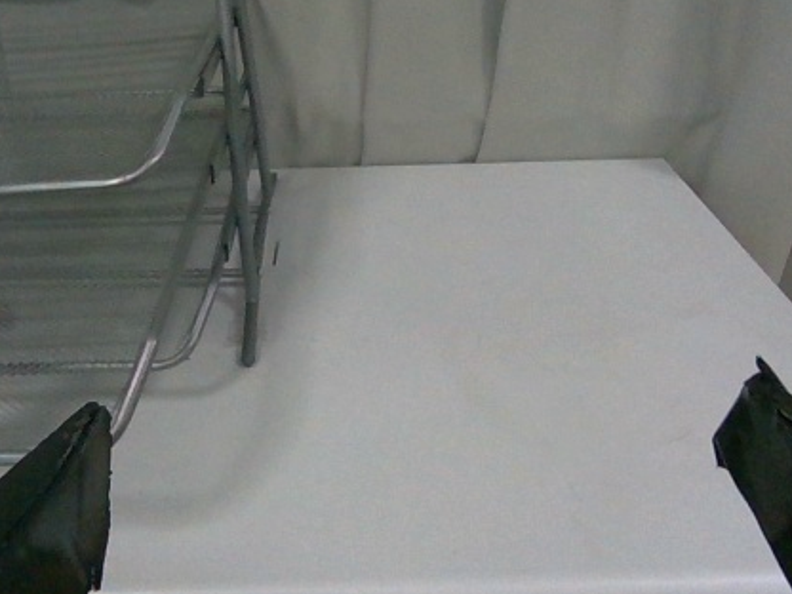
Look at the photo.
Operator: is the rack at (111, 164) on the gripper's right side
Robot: no
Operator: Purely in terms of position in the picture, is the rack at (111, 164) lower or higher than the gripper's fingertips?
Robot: higher
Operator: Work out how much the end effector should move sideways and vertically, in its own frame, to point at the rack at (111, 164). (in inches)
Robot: left 4.9 inches, down 3.9 inches
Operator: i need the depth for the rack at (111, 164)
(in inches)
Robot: ~15.8 inches
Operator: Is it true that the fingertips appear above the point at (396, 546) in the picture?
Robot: yes
